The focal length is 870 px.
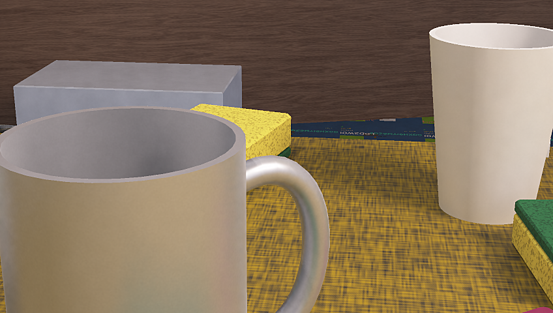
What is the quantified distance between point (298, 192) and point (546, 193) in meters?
0.267

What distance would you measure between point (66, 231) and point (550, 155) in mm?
423

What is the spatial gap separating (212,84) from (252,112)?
2.192m

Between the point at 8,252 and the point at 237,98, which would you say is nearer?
the point at 8,252

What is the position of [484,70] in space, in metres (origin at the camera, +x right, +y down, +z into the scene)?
(0.104, -0.043, 0.436)

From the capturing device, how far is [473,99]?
44.5 centimetres

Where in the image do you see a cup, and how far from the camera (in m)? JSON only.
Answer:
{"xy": [490, 116], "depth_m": 0.445}

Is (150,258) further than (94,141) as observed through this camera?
No

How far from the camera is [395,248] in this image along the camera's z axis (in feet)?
1.448

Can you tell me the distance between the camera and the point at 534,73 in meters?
0.435

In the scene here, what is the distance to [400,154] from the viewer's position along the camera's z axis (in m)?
0.582

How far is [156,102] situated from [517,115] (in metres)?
2.303

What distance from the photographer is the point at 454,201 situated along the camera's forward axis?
1.561ft

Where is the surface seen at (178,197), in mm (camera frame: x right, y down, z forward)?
(-26, 11, 235)

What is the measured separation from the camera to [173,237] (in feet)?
0.781

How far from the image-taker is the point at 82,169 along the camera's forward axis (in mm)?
297

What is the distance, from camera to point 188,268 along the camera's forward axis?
0.244m

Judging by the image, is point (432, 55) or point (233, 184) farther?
point (432, 55)
